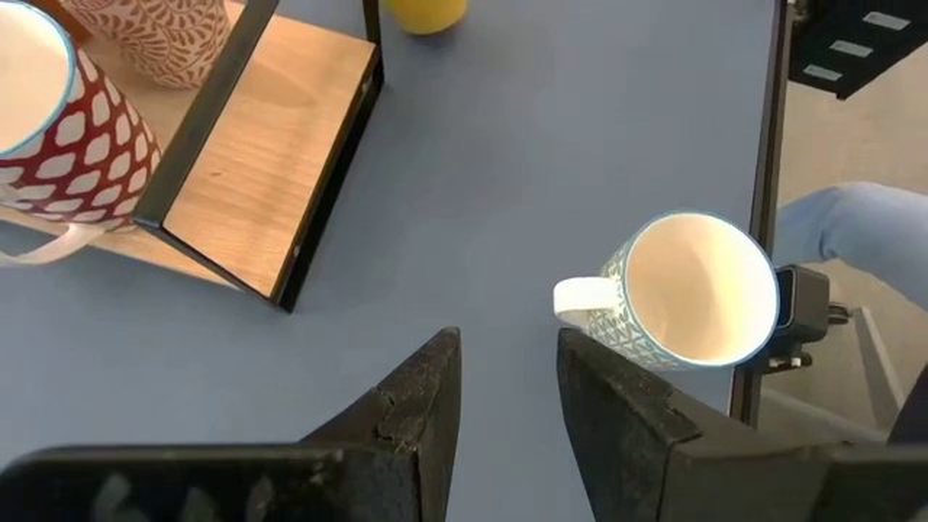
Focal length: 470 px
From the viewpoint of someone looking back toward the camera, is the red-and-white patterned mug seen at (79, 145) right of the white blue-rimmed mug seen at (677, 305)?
yes

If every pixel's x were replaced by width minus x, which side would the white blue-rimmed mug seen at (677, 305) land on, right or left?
left

